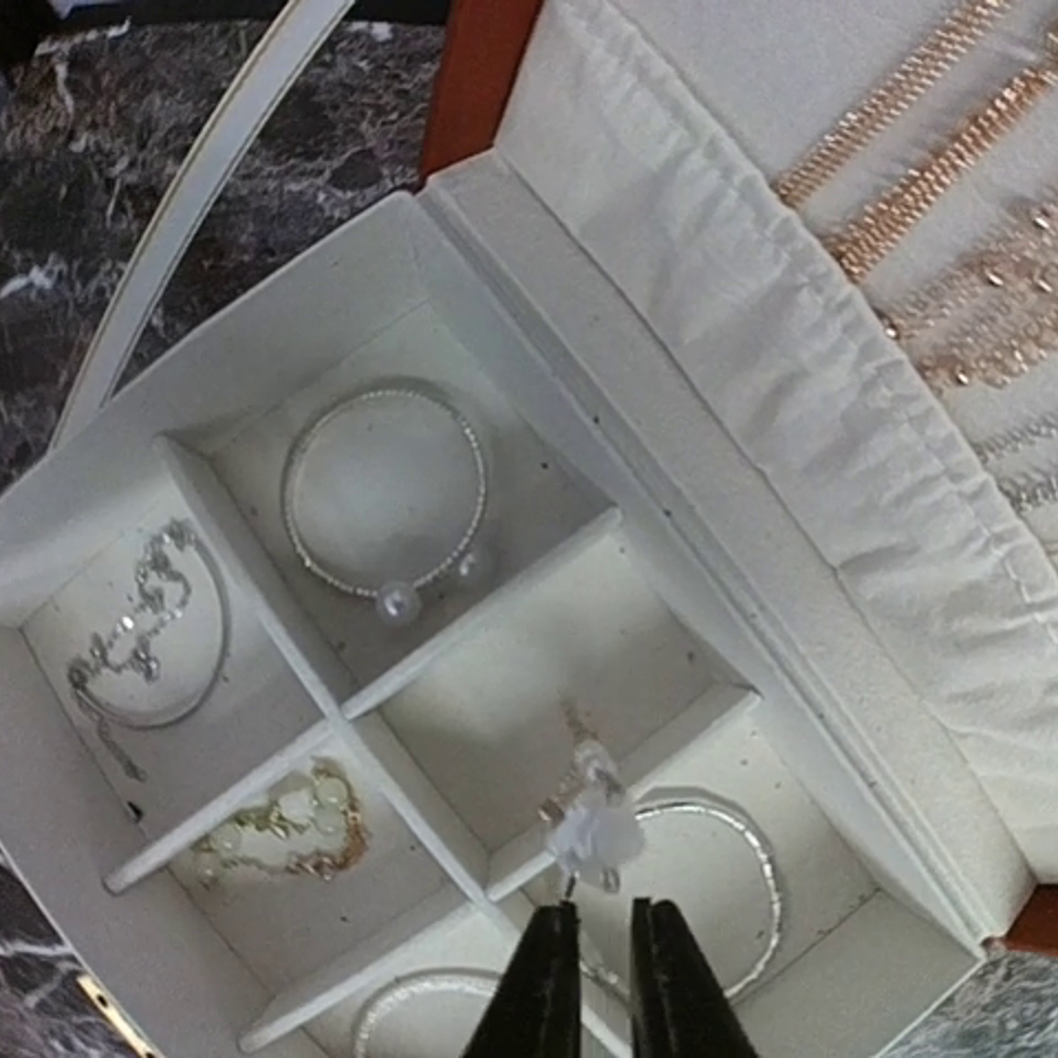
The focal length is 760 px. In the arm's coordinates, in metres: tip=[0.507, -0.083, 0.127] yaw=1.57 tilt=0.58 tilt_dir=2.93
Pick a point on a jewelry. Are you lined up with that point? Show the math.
Jewelry: at (953, 38)
Where the gripper would land: (554, 789)
Gap right in the picture: about 0.041 m
Gap up in the picture: about 0.110 m
Picture right, in the arm's axes = (cos(yaw), sin(yaw)) = (cos(1.57), sin(1.57)) = (0.001, 1.000)
Picture up, in the arm's axes = (-sin(yaw), cos(yaw)) = (-1.000, 0.001)
Move = gap right * picture right + gap up * picture up = 0.041 * (0.001, 1.000) + 0.110 * (-1.000, 0.001) = (-0.110, 0.041) m
Goal = tip + move = (0.507, -0.083) + (-0.110, 0.041) = (0.397, -0.042) m
Distance to move = sqrt((-0.110)^2 + 0.041^2) = 0.117 m
Lined up (within 0.02 m)? 0.117 >= 0.02, so no
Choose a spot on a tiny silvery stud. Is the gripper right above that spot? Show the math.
Tiny silvery stud: at (400, 605)
Where the gripper would land: (554, 789)
Gap right in the picture: about -0.040 m
Gap up in the picture: about 0.050 m
Picture right, in the arm's axes = (cos(yaw), sin(yaw)) = (cos(1.57), sin(1.57)) = (0.001, 1.000)
Picture up, in the arm's axes = (-sin(yaw), cos(yaw)) = (-1.000, 0.001)
Move = gap right * picture right + gap up * picture up = -0.040 * (0.001, 1.000) + 0.050 * (-1.000, 0.001) = (-0.050, -0.040) m
Goal = tip + move = (0.507, -0.083) + (-0.050, -0.040) = (0.457, -0.123) m
Distance to move = sqrt((-0.050)^2 + (-0.040)^2) = 0.064 m
Lined up (within 0.02 m)? 0.064 >= 0.02, so no
